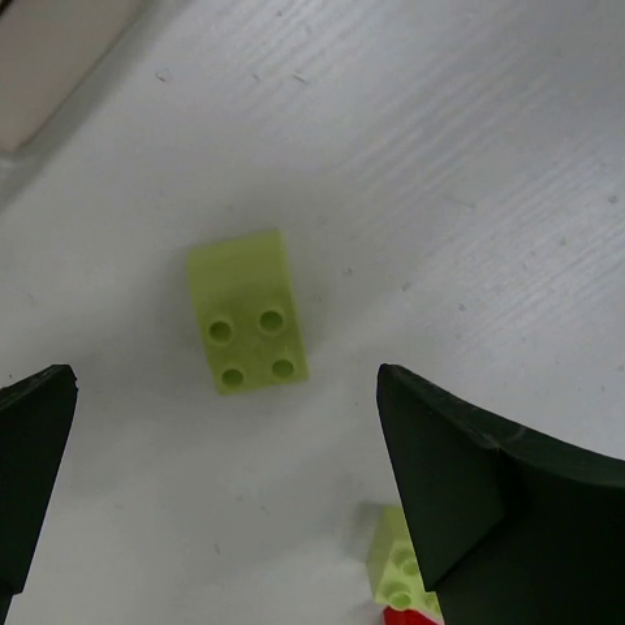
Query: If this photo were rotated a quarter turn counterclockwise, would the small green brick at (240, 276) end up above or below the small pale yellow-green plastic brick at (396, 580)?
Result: Below
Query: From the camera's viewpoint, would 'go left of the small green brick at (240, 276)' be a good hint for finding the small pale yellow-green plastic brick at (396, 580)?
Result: No
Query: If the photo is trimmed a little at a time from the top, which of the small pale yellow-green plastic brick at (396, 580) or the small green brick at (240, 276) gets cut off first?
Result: The small green brick
